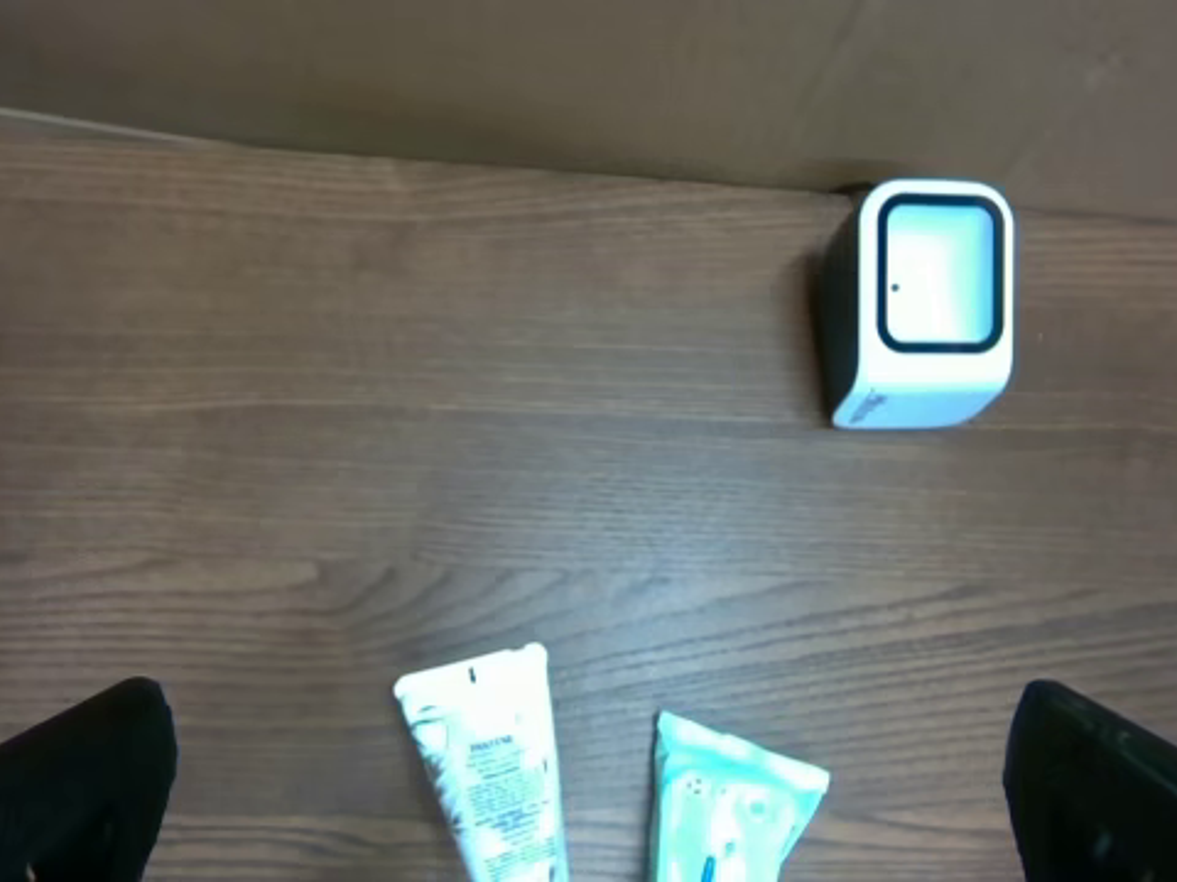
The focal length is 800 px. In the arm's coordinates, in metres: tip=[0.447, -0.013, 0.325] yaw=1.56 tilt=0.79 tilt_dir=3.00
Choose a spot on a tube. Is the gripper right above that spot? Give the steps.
Tube: at (472, 701)
Going straight down, the gripper lands at: (491, 715)
Error right in the image ~ -0.009 m
Error up in the image ~ 0.006 m
Image right, in the arm's axes = (cos(yaw), sin(yaw)) = (cos(1.56), sin(1.56)) = (0.011, 1.000)
Image up, in the arm's axes = (-sin(yaw), cos(yaw)) = (-1.000, 0.011)
Move = error right * image right + error up * image up = -0.009 * (0.011, 1.000) + 0.006 * (-1.000, 0.011) = (-0.006, -0.009) m
Goal = tip + move = (0.447, -0.013) + (-0.006, -0.009) = (0.441, -0.022) m
Length of the move = sqrt((-0.006)**2 + (-0.009)**2) = 0.011 m
Lined up (within 0.02 m)? 0.011 < 0.02, so yes
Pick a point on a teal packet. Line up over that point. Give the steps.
Teal packet: at (739, 795)
Going straight down, the gripper lands at: (491, 715)
Error right in the image ~ 0.122 m
Error up in the image ~ -0.037 m
Image right, in the arm's axes = (cos(yaw), sin(yaw)) = (cos(1.56), sin(1.56)) = (0.011, 1.000)
Image up, in the arm's axes = (-sin(yaw), cos(yaw)) = (-1.000, 0.011)
Move = error right * image right + error up * image up = 0.122 * (0.011, 1.000) + (-0.037) * (-1.000, 0.011) = (0.038, 0.122) m
Goal = tip + move = (0.447, -0.013) + (0.038, 0.122) = (0.485, 0.109) m
Length of the move = sqrt(0.038**2 + 0.122**2) = 0.128 m
Lined up already (within 0.02 m)? 0.128 >= 0.02, so no
